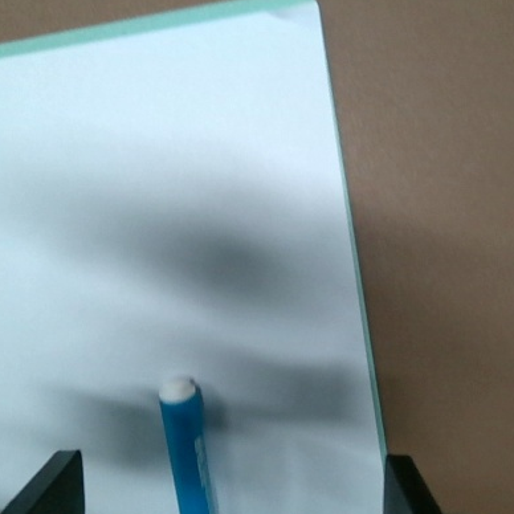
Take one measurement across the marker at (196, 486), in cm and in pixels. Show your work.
Actual size ≈ 1.5 cm
Edges: (174, 491), (211, 484)
Apparent size = √((211 - 174)² + (491 - 484)²) = 38 px
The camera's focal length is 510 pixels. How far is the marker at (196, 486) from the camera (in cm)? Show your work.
Distance = focal length × actual size / apparent size = 510 × 1.5 / 38 = 20.1 cm
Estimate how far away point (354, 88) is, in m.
0.200
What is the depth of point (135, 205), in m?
0.205
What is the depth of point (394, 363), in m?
0.222
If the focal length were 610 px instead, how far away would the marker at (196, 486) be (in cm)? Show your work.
Distance = focal length × actual size / apparent size = 610 × 1.5 / 38 = 24.1 cm
